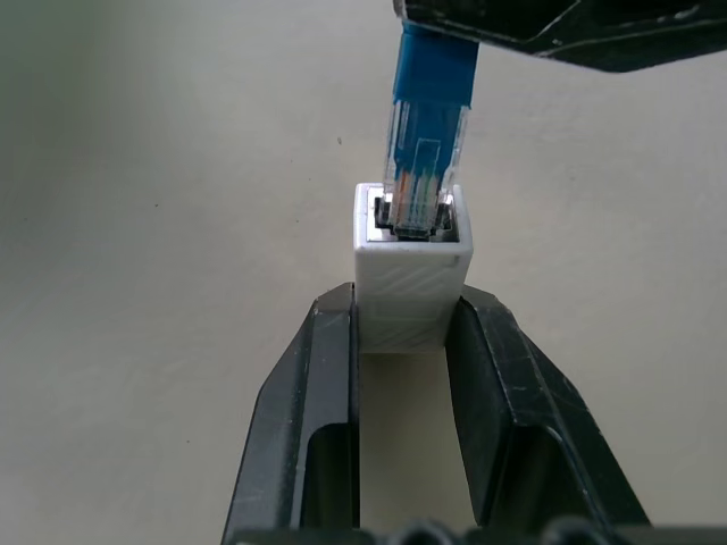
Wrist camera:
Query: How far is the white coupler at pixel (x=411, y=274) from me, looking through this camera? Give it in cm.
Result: 7.8
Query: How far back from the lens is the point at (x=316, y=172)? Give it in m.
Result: 0.126
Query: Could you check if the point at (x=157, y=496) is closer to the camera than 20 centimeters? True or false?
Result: True.
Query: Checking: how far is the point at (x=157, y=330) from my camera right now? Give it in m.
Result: 0.104
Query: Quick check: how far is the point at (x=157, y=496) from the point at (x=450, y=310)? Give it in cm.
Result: 7.1
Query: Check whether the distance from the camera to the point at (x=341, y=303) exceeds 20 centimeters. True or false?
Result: False.
